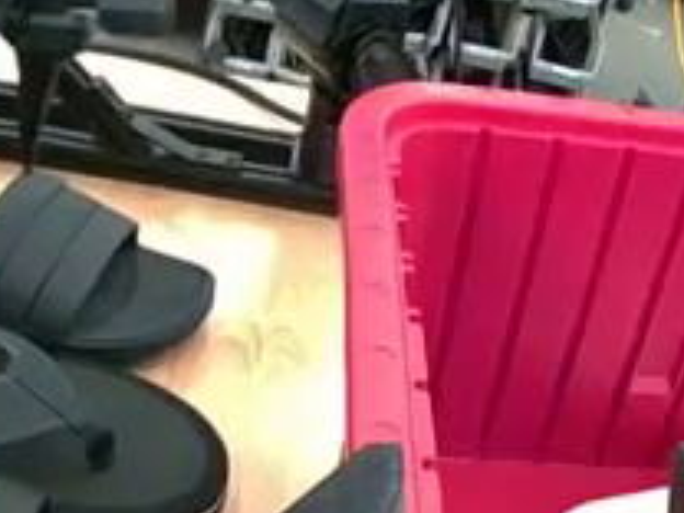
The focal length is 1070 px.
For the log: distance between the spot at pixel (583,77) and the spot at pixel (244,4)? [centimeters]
75.9 centimeters
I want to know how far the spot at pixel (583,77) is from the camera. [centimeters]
231.7 centimeters
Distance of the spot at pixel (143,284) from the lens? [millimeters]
605 millimeters
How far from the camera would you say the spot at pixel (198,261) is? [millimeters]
672 millimeters
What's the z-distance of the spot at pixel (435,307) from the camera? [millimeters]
492 millimeters
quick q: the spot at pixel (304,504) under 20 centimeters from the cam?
yes
